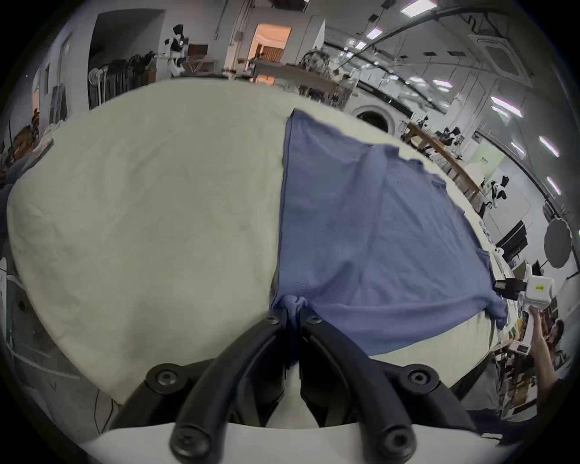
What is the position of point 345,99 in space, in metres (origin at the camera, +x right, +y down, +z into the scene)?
(0.470, -1.137, 1.144)

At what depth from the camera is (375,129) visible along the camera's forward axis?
0.76 metres

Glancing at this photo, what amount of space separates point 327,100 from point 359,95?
38.5cm

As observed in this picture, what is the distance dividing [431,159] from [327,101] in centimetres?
375.1

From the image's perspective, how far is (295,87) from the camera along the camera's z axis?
1.47 meters

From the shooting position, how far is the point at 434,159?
10.319ft

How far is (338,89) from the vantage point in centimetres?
110.5

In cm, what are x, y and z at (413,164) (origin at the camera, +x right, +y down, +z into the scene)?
(40.7, -22.6, 44.7)

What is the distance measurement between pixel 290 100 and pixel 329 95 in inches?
42.33

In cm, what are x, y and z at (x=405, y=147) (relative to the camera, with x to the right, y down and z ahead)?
(66.0, -48.5, 76.8)

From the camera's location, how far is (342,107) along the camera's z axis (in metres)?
1.19

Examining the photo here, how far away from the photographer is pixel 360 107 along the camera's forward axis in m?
1.13

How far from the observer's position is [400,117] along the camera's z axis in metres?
1.09

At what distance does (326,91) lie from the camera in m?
1.21

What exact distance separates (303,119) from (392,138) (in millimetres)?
787

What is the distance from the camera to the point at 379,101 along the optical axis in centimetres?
103.5
